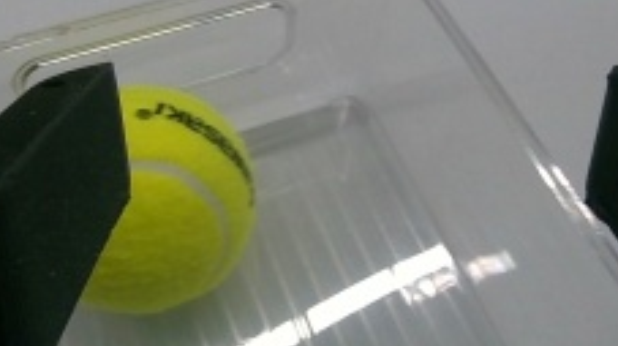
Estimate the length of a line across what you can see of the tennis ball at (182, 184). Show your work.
Real size ≈ 6.1 cm
Opposite edges: (160, 310), (198, 95)
Apparent size = √((198 - 160)² + (310 - 95)²) = 218 px
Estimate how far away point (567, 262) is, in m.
0.208
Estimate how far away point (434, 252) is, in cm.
21.6
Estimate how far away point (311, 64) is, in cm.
25.7
